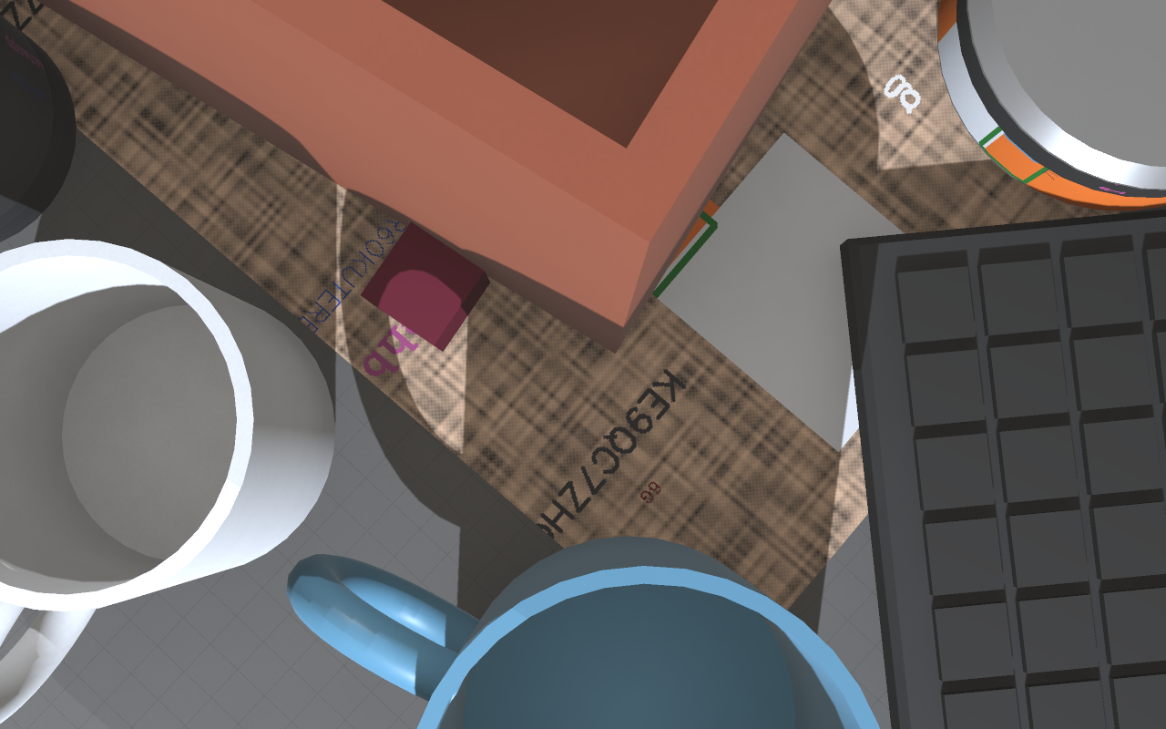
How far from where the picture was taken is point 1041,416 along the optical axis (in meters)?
0.319

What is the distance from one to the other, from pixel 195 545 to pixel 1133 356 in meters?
0.208

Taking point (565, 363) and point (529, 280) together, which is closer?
point (529, 280)

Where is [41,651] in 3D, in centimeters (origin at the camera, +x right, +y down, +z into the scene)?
(-11.6, 6.2, 30.0)

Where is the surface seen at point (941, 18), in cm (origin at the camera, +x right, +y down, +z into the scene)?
(8.5, -8.2, 33.1)

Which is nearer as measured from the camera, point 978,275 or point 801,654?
point 801,654

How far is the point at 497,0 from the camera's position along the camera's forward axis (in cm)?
33.7

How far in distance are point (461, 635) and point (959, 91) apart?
0.553ft

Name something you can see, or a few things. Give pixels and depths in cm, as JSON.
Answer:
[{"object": "mug", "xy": [588, 644], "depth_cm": 32.5}]

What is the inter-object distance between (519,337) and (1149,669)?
162 millimetres

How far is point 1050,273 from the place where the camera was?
0.318 meters

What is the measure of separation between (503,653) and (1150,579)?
0.486 ft

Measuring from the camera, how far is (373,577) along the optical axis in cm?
29.6

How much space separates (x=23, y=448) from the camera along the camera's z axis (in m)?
0.305

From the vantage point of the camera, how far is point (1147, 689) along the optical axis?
0.312m

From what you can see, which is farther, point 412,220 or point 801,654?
point 412,220

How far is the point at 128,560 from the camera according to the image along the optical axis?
31.2cm

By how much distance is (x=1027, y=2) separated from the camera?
304 mm
